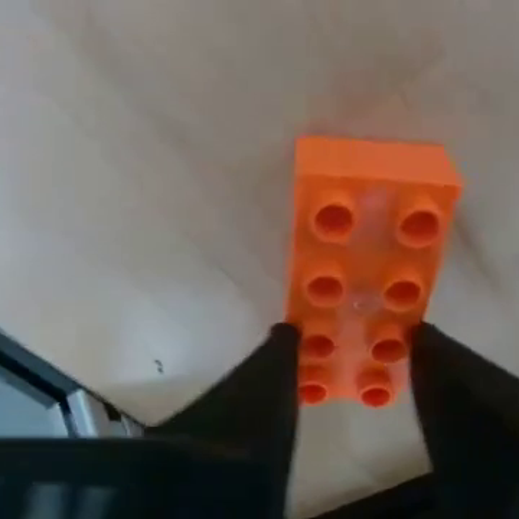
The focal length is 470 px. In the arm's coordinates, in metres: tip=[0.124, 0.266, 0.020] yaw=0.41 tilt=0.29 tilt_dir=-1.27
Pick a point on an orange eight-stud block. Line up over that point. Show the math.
Orange eight-stud block: pixel (366, 276)
Where the gripper would land: (352, 340)
Offset right in the image ≈ 0.002 m
Offset up in the image ≈ 0.022 m
Image right, in the arm's axes = (cos(yaw), sin(yaw)) = (cos(0.41), sin(0.41)) = (0.917, 0.399)
Image up, in the arm's axes = (-sin(yaw), cos(yaw)) = (-0.399, 0.917)
Move = offset right × image right + offset up × image up = 0.002 × (0.917, 0.399) + 0.022 × (-0.399, 0.917) = (-0.007, 0.021) m
New position = tip + move = (0.124, 0.266) + (-0.007, 0.021) = (0.117, 0.287) m
Distance to move = √((-0.007)² + 0.021²) = 0.022 m
Lined up before the move (within 0.02 m)? 0.022 ≥ 0.02, so no
